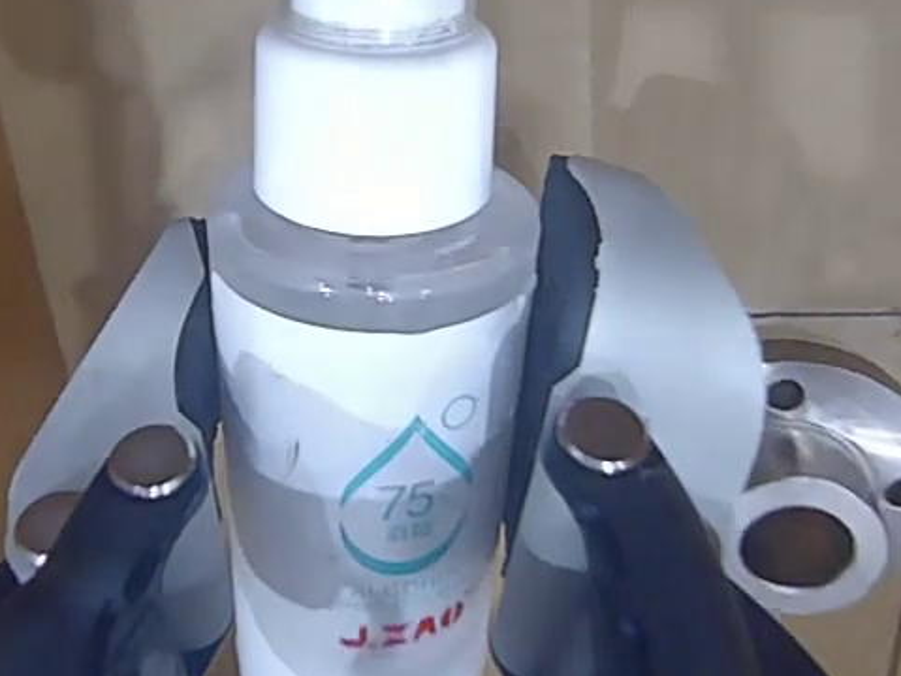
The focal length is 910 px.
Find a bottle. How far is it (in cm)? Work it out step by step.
Pixel: (373, 253)
Edge pixels: (209, 249), (534, 273)
Span in pixels = √((534 - 209)² + (273 - 249)²) = 326 px
True span ≈ 3.8 cm
Distance from the camera = focal length · true span / span in pixels = 910 · 3.8 / 326 = 10.6 cm
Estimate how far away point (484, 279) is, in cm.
10.4
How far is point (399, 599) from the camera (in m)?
0.117
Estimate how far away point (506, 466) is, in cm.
11.7
